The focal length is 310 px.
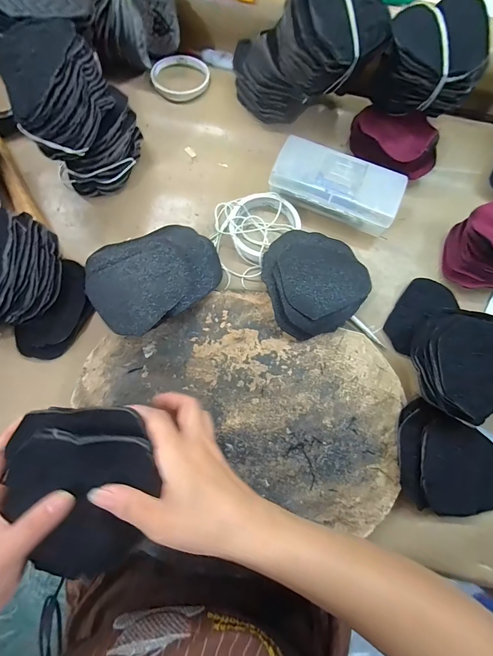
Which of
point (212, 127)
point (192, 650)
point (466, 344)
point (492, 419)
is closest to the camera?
point (192, 650)

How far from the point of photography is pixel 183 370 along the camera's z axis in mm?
350

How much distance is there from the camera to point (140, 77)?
1.498 ft

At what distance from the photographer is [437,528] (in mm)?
323

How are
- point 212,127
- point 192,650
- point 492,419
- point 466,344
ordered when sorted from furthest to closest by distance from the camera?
point 212,127
point 492,419
point 466,344
point 192,650

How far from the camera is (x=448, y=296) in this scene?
394 mm

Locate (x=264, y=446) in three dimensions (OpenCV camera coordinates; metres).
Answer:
(0.019, 0.125, 0.331)

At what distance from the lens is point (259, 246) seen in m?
0.395

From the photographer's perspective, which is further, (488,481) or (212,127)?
(212,127)

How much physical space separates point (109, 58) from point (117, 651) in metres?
0.706

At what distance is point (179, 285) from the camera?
0.338 m

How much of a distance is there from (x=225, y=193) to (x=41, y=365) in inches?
12.36

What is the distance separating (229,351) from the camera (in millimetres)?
358

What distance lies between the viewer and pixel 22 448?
243mm

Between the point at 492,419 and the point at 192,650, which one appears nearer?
the point at 192,650

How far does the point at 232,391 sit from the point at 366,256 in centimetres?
24.3

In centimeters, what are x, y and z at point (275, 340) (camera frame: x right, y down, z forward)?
(3.3, 1.4, 36.3)

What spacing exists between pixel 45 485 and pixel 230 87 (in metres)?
0.534

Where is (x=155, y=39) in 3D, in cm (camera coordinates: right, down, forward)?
(-13.0, -41.1, 44.7)

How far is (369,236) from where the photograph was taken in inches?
16.31

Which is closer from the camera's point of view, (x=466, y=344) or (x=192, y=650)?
(x=192, y=650)

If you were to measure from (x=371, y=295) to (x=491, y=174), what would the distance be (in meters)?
0.240
